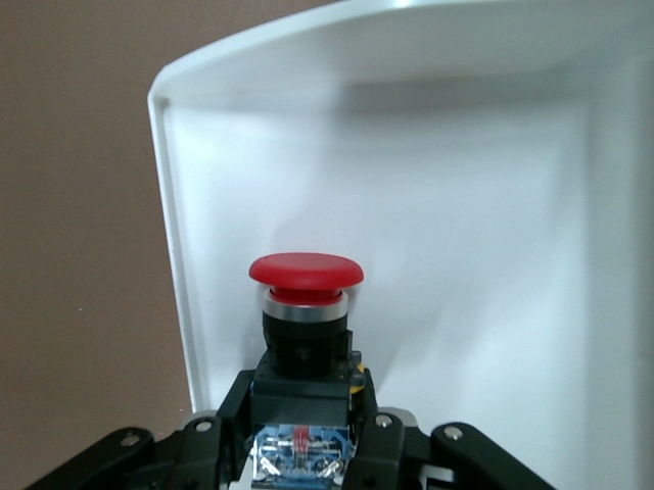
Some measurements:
need distance the red-capped black-and-blue push button seen at x=307, y=305 to the spot at pixel x=618, y=445
Measure in millimeters. Answer in a sentence.
From the red-capped black-and-blue push button seen at x=307, y=305 to the spot at pixel x=618, y=445 it is 155 millimeters.

Do you think the red-capped black-and-blue push button seen at x=307, y=305 or the spot at pixel x=93, y=406 is closer to the camera? Answer in a sentence.
Between the red-capped black-and-blue push button seen at x=307, y=305 and the spot at pixel x=93, y=406, the one closer to the camera is the red-capped black-and-blue push button seen at x=307, y=305.

Find the real distance, not the image one, between the spot at pixel x=178, y=437 and the spot at pixel x=435, y=368. Measure in millimeters. Answer in a sentence.
The segment joining the spot at pixel x=178, y=437 and the spot at pixel x=435, y=368 has a length of 95 millimeters.

The spot at pixel x=332, y=241 or the spot at pixel x=178, y=437: which one is nearer the camera? Answer in a sentence.
Of the spot at pixel x=332, y=241 and the spot at pixel x=178, y=437, the one in front from the camera's view is the spot at pixel x=178, y=437.

